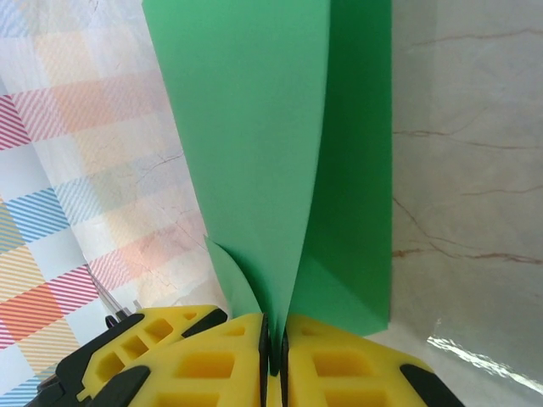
Input: What horizontal-and-vertical displacement aligns the gripper with the green paper at pixel (251, 72)? Use cm. Count left and up as positive.
Output: (+0.6, +6.4)
Input: Compute the depth of the green paper at pixel (251, 72) in camera coordinates. Use cm.
Output: 9.4
